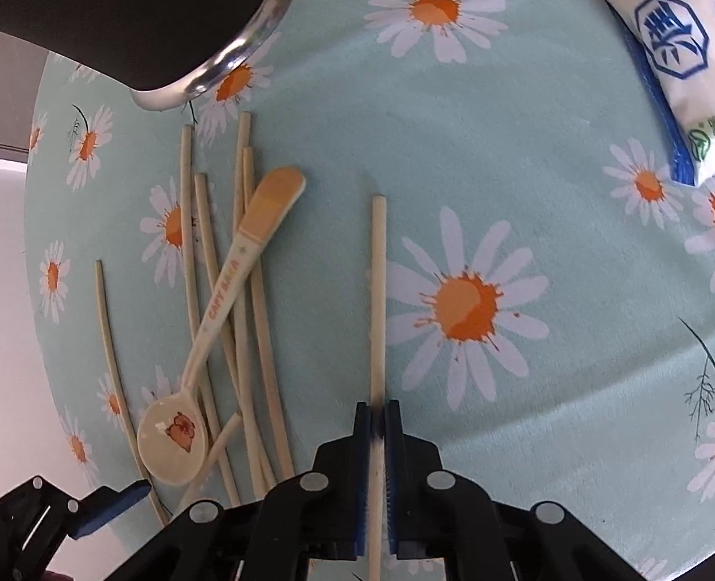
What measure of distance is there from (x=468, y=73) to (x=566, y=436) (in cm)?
14.7

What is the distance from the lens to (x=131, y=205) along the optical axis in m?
0.164

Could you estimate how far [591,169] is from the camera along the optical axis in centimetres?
10.5

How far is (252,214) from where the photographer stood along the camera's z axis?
13.0 centimetres

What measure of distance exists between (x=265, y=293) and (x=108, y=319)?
11.5 centimetres

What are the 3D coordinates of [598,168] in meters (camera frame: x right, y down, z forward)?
(0.089, -0.049, 0.105)

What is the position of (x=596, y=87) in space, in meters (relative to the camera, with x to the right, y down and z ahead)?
(0.096, -0.088, 0.102)

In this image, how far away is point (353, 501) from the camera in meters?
0.070

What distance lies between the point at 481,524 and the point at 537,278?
0.085 m

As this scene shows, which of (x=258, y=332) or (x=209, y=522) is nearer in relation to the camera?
(x=209, y=522)

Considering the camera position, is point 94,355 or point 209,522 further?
point 94,355

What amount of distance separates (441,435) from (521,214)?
8.6 centimetres

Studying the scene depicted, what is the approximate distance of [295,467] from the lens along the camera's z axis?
138 mm

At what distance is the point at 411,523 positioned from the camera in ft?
0.207

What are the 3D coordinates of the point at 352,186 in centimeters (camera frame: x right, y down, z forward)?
(-0.2, -3.9, 13.0)

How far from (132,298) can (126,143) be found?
0.097m

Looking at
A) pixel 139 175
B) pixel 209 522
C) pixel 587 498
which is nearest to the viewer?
pixel 209 522

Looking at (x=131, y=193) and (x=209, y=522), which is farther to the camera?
(x=131, y=193)

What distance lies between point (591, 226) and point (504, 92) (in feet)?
0.201

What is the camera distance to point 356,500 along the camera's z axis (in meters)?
0.070

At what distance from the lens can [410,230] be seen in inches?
4.90

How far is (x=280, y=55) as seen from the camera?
0.457ft

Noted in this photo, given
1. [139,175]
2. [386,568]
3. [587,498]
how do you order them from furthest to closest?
[139,175] > [386,568] > [587,498]
